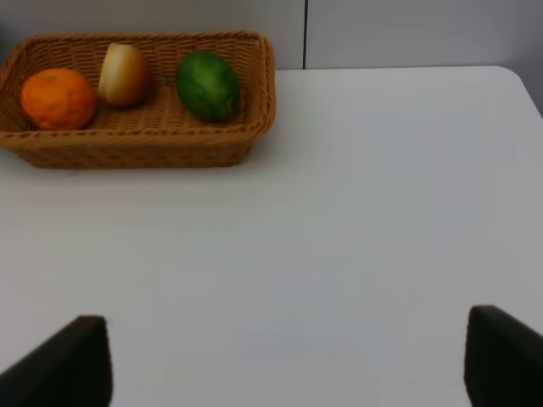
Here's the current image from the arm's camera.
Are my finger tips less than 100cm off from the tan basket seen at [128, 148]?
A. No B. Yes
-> B. Yes
